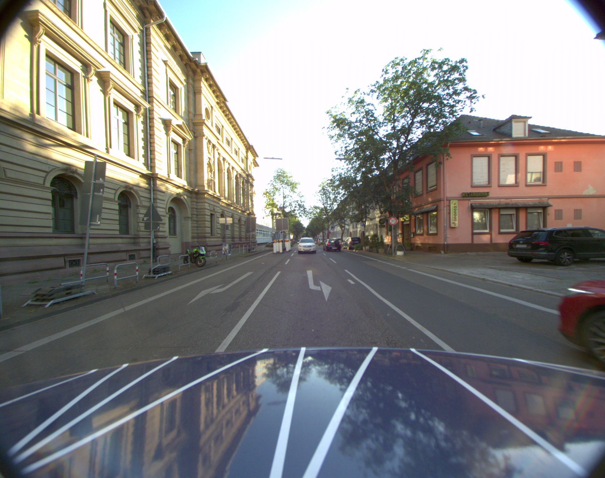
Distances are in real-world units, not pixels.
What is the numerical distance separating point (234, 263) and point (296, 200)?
2804 cm

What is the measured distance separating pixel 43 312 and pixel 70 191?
7.49 metres

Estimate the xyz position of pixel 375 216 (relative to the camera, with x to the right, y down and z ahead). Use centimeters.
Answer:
(1055, -362, 3114)

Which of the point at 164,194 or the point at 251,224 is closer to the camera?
the point at 164,194

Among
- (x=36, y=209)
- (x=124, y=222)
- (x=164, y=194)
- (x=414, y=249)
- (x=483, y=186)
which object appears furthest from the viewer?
(x=414, y=249)

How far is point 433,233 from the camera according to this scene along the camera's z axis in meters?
17.3

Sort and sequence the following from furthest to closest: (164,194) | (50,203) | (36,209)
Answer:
1. (164,194)
2. (50,203)
3. (36,209)

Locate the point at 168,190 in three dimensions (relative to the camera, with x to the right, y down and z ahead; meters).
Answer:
(-9.63, -3.60, 15.16)

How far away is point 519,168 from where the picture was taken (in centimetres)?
1588

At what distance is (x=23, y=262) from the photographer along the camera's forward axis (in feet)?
24.6

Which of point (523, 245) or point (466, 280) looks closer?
point (466, 280)

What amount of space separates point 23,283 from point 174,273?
4579 mm

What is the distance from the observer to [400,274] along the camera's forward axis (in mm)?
9344

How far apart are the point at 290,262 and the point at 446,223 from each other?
12.1m

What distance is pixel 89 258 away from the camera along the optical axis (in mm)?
9809

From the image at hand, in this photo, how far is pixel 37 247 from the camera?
7955 millimetres

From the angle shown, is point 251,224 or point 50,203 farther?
point 251,224

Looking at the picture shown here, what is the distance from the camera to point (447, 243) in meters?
16.0

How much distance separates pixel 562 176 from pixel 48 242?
101ft

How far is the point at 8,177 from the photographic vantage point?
721cm

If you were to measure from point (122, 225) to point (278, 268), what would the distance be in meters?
9.74

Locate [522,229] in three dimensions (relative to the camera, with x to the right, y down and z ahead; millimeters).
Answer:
(16451, -873, 15985)

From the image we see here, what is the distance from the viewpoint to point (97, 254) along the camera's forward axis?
396 inches
